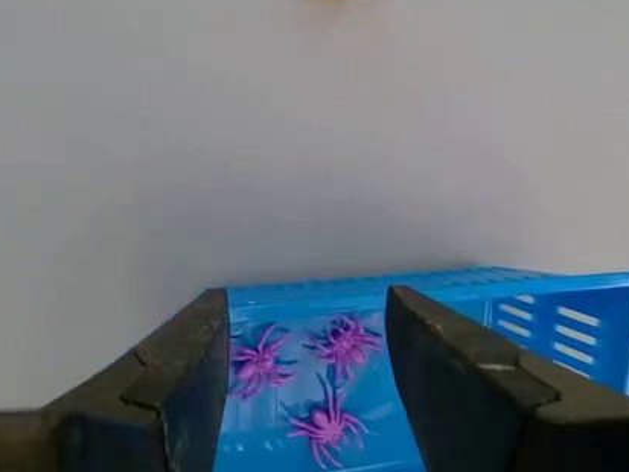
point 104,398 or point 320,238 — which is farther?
point 320,238

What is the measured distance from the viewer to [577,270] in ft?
0.768

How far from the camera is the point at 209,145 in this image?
171 mm

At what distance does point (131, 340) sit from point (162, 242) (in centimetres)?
3.8

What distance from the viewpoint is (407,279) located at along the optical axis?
190mm

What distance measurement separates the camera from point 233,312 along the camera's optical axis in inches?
5.00

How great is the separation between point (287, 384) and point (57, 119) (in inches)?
5.07

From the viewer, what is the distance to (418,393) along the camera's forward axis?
0.301ft

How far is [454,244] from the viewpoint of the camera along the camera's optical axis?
211 mm

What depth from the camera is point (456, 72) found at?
0.642 ft

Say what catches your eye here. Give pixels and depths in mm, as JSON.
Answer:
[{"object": "blue tray", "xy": [565, 323], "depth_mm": 192}]

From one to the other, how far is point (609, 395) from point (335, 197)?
132 millimetres

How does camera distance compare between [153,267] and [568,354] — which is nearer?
[153,267]

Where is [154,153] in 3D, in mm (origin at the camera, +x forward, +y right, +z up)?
(165, -55, 29)

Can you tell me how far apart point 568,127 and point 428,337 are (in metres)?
0.168

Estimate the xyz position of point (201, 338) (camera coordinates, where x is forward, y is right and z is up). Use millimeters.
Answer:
(77, -18, -16)

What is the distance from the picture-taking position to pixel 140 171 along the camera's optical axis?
0.165m
